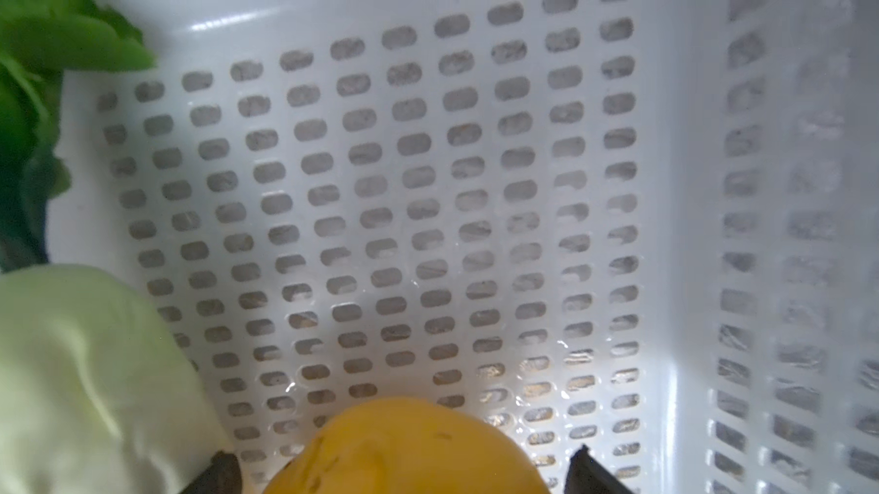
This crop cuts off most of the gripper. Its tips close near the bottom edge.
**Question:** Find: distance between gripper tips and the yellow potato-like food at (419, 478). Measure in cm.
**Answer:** 2.0 cm

